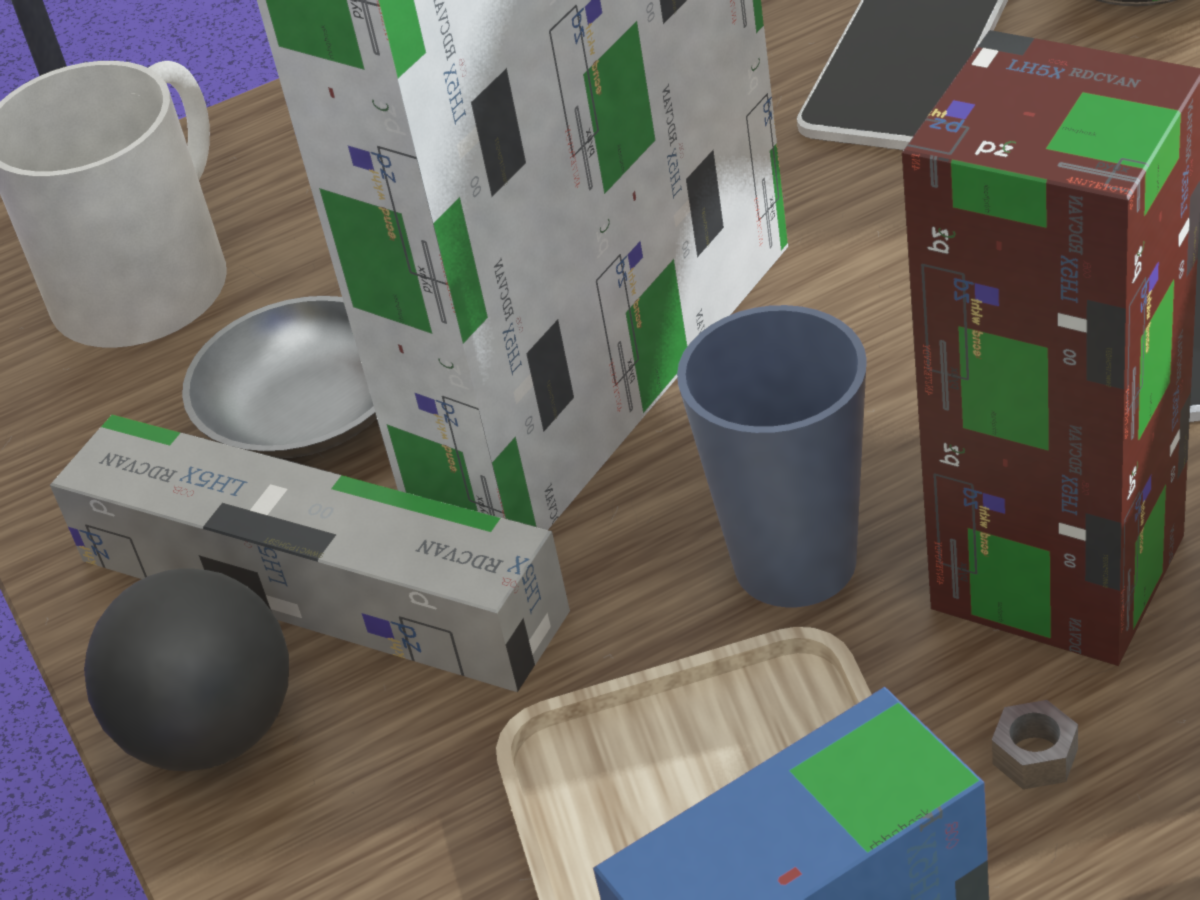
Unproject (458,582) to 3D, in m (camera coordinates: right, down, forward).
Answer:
(-0.051, 0.048, 0.817)

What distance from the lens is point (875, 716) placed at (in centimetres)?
59.6

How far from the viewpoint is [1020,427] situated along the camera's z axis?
0.747m

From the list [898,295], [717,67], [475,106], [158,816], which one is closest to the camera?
[475,106]

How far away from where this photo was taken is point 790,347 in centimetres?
82.5

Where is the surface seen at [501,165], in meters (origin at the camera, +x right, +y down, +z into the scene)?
(-0.034, -0.099, 0.789)

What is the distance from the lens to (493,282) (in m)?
0.807

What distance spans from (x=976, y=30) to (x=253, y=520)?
0.445 m

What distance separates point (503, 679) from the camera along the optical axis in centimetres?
83.3

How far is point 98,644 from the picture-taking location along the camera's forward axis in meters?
0.796

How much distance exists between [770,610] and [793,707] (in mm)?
50

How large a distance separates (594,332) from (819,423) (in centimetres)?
13.5

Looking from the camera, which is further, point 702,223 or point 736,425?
point 702,223

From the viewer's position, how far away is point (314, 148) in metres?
0.775

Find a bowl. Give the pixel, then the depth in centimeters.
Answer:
(281, 380), 97.6 centimeters

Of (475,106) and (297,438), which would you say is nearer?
(475,106)

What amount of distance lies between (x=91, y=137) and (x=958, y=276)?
1.559ft

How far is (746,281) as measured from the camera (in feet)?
3.195
